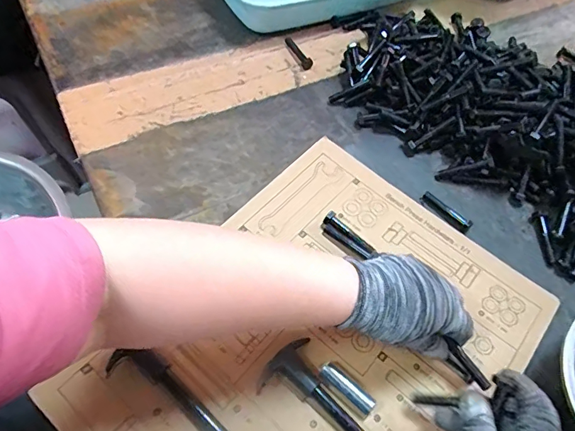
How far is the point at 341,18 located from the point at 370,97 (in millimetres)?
181

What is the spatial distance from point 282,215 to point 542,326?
271mm

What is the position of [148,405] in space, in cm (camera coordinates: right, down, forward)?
(-11.2, 15.3, 35.8)

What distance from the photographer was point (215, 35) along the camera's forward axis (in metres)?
0.630

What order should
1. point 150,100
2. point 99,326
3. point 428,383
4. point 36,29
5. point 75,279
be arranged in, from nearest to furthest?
point 75,279 → point 99,326 → point 428,383 → point 150,100 → point 36,29

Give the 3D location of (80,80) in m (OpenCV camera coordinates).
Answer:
(-0.263, -0.172, 0.568)

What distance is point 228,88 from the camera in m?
0.572

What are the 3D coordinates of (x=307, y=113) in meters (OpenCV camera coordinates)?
(0.025, -0.128, 0.558)

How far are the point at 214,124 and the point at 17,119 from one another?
1.312 meters

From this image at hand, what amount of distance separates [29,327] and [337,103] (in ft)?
1.493

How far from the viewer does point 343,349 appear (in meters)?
0.396

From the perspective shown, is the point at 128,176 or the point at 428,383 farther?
the point at 128,176

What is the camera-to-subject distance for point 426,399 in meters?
0.356

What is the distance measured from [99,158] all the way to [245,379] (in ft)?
0.972

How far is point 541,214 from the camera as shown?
1.635 ft

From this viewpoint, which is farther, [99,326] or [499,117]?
[499,117]

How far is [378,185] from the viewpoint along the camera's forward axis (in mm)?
502

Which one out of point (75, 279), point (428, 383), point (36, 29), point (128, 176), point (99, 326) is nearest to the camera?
point (75, 279)

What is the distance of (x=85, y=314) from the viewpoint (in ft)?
0.776

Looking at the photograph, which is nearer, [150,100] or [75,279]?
[75,279]

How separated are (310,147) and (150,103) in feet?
0.683

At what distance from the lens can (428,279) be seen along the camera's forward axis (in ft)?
1.128

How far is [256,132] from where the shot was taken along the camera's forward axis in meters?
0.536
